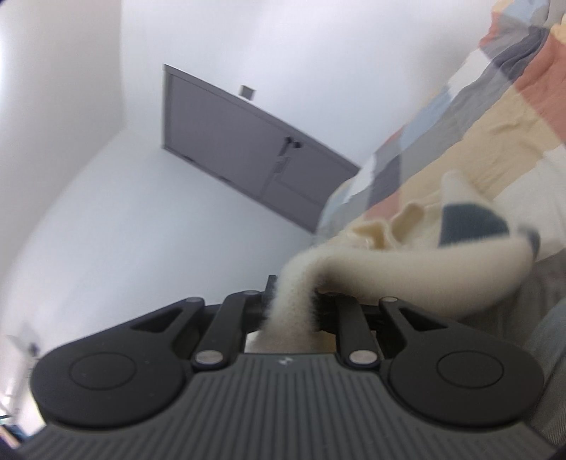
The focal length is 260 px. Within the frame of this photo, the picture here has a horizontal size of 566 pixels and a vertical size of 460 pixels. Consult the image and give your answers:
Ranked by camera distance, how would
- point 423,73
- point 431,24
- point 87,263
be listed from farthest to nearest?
point 87,263 > point 423,73 > point 431,24

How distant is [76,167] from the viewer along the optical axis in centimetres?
175.9

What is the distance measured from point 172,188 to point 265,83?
49.99 inches

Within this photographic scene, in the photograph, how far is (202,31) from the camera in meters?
1.214

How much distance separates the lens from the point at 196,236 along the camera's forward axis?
6.804 ft

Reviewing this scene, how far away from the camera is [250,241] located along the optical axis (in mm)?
2223

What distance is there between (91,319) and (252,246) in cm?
150.4

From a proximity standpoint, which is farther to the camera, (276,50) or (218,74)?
(218,74)

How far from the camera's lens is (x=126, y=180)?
2015mm

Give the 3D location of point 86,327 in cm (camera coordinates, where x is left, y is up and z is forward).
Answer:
(155.1, -84.5, 146.7)

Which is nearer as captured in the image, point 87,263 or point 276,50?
point 276,50

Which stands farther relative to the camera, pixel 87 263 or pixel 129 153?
pixel 129 153

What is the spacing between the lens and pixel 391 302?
8.8cm

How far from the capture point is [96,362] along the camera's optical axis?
45 mm

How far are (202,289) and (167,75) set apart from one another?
1.635 metres

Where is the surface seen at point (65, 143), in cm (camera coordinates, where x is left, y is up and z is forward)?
(175.5, 59.3, 147.8)

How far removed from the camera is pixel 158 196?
208.2cm

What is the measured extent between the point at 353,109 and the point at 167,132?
1.588 metres

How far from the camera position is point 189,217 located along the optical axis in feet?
6.942

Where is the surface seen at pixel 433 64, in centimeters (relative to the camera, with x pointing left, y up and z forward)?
(-68.9, 72.9, 95.4)

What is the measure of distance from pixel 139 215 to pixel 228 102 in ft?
3.867

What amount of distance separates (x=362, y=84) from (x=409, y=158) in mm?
705

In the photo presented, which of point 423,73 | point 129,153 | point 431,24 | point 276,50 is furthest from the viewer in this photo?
point 129,153
